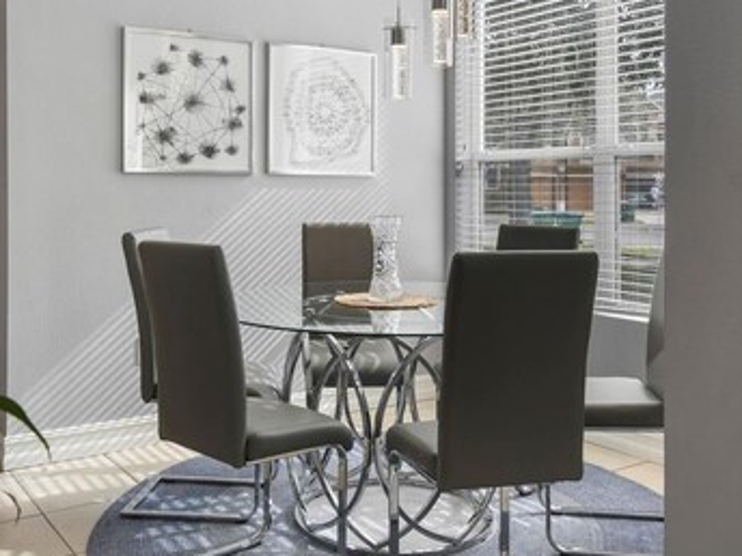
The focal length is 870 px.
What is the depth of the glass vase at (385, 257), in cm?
313.8
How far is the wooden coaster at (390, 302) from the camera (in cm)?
304.1
